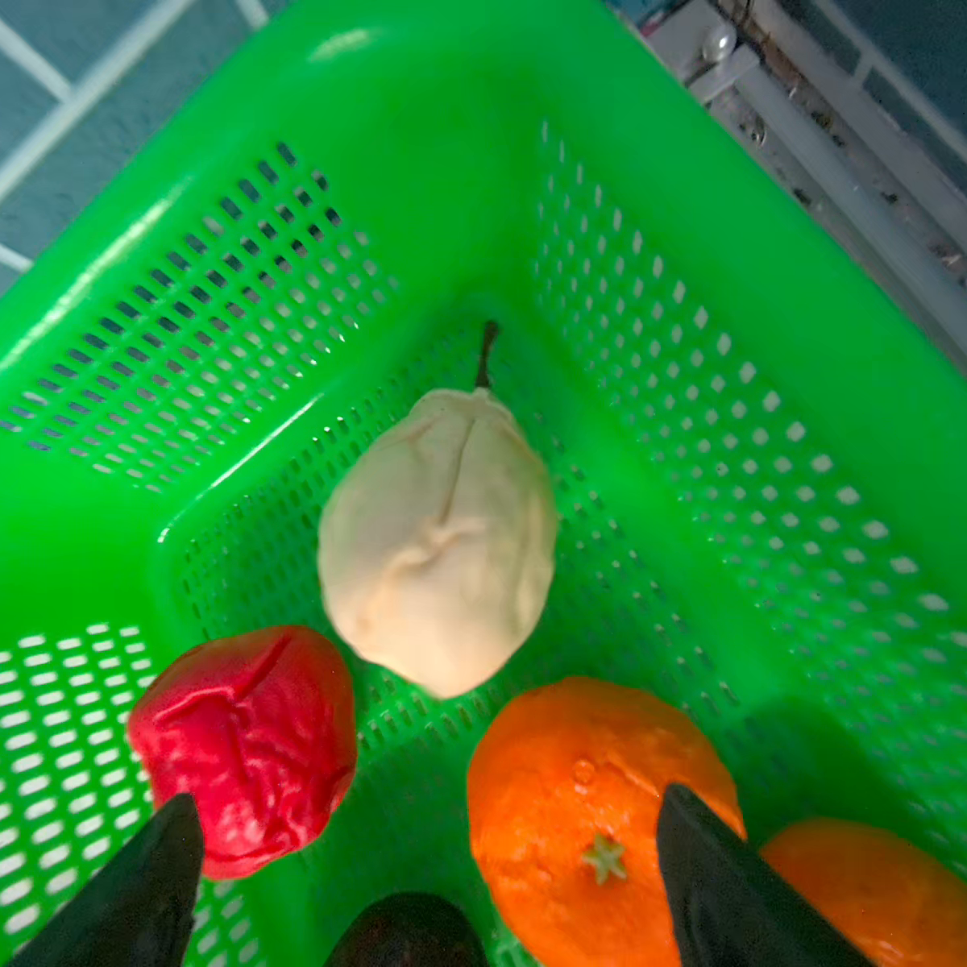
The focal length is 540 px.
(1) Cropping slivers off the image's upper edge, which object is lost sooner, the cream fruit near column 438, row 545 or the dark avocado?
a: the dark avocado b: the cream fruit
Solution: b
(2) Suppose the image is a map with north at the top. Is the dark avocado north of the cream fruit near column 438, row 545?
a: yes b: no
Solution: b
